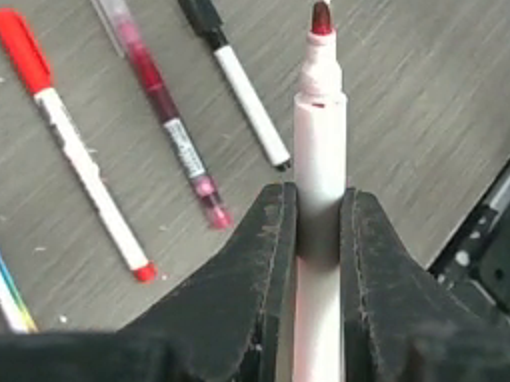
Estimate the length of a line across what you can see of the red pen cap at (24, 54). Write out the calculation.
Actual size ≈ 4.1 cm
Edges: (1, 9), (43, 89)
Size in pixels = √((43 − 1)² + (89 − 9)²) = 90 px
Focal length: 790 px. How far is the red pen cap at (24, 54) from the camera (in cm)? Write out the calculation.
Distance = focal length × actual size / size in pixels = 790 × 4.1 / 90 = 36.0 cm
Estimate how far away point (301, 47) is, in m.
0.432
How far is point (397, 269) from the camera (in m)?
0.102
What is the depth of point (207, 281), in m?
0.098
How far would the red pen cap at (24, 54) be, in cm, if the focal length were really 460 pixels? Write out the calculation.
Distance = focal length × actual size / size in pixels = 460 × 4.1 / 90 = 21.0 cm
